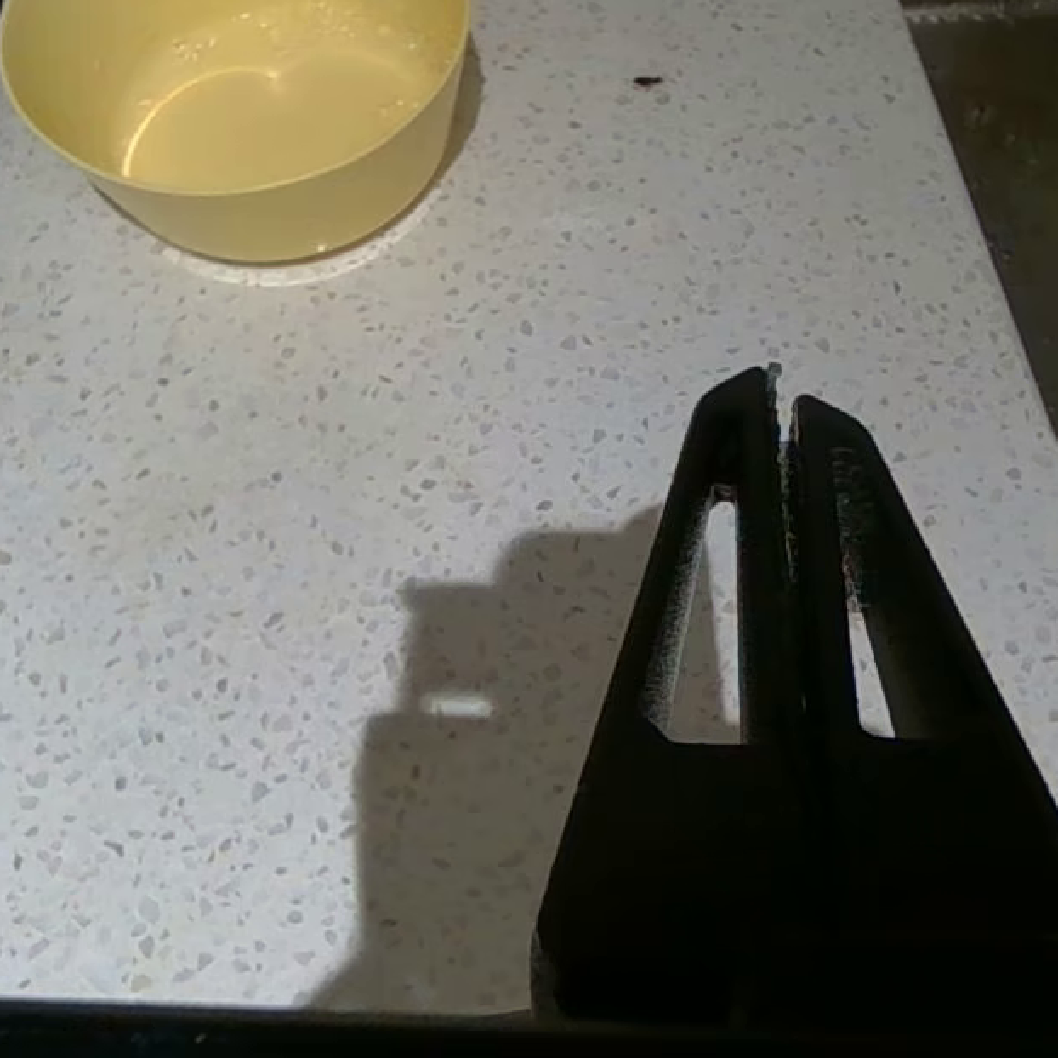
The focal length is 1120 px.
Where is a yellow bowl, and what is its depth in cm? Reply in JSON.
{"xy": [237, 53], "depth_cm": 34.8}
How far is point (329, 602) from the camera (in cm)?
27.8
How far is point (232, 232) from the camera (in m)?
0.297
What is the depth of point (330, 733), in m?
0.264
